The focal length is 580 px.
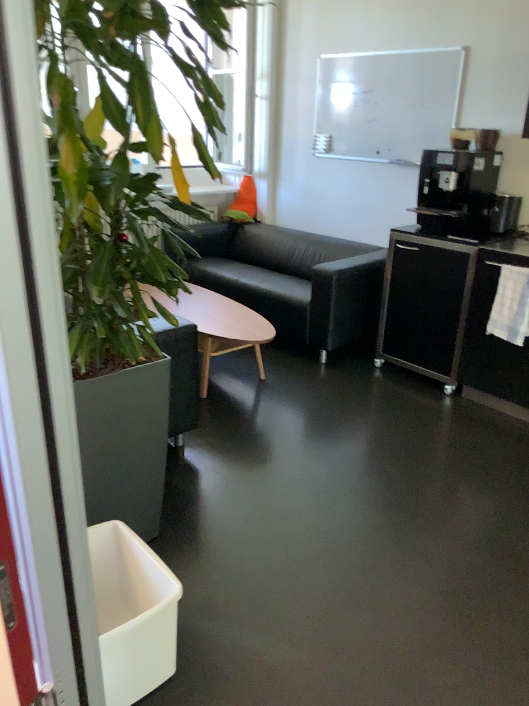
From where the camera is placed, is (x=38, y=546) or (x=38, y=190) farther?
(x=38, y=546)

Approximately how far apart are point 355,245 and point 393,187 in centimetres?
54

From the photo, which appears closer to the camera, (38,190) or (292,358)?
(38,190)

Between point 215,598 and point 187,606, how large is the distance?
96 millimetres

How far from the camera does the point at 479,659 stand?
176 cm

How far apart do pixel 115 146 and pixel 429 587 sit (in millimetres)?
1794

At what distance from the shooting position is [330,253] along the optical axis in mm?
4176

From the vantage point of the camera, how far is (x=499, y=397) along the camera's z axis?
10.8ft

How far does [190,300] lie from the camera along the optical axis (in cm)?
364

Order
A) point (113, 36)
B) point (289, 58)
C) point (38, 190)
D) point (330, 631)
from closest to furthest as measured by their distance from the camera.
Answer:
point (38, 190)
point (113, 36)
point (330, 631)
point (289, 58)

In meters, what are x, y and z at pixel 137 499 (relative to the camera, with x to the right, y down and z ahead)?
(-0.45, 0.55, 2.09)

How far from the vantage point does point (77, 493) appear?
3.35 ft

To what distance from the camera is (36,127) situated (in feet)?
2.63

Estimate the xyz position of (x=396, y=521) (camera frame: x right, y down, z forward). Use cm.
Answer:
(54, 71, 236)

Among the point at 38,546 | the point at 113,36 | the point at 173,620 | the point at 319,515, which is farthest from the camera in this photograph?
the point at 319,515

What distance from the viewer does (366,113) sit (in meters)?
4.14

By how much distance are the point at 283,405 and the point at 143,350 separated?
5.10 feet

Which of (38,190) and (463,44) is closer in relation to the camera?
(38,190)

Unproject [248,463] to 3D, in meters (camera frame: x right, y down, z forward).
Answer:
(-0.07, 0.55, 2.73)

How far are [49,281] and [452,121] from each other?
3.42 meters

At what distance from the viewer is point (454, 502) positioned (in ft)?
8.16

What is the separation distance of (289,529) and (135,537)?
0.69 metres

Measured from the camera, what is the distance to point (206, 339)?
3164 mm
